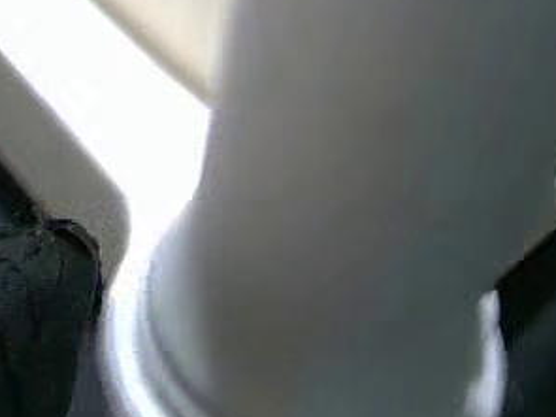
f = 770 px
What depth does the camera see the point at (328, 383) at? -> It's 8.2 cm away.
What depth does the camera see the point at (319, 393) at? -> It's 8.2 cm away.
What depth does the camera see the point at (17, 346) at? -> It's 7.5 cm away.
